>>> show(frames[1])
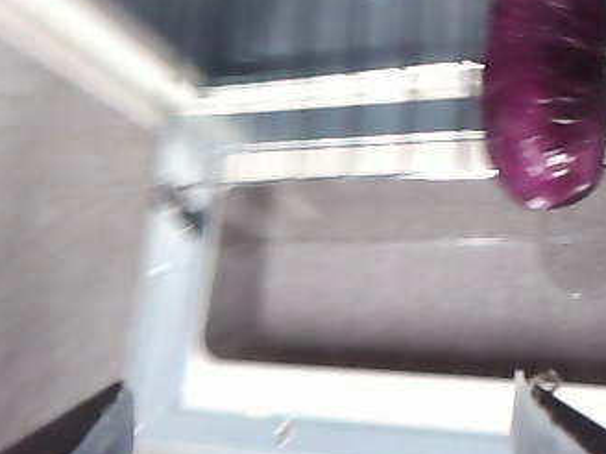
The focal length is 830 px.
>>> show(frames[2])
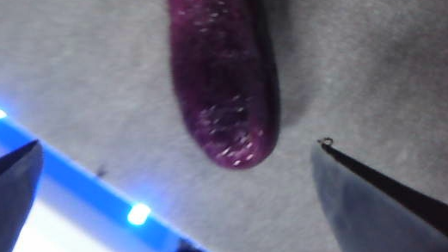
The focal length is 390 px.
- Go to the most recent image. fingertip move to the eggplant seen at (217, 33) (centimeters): right by 1.5, up by 3.2, forward by 3.3
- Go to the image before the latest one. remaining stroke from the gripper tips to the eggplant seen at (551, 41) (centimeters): 14.9
